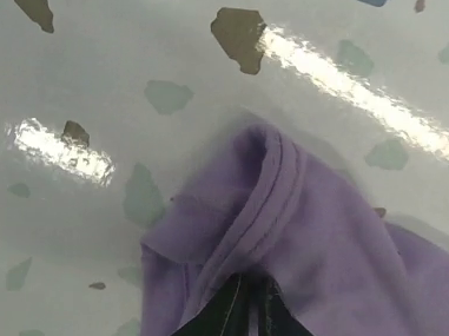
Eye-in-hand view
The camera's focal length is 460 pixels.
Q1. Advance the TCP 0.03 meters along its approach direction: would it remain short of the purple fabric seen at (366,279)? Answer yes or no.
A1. No.

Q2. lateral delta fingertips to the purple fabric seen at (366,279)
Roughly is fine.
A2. 4 centimeters to the right.

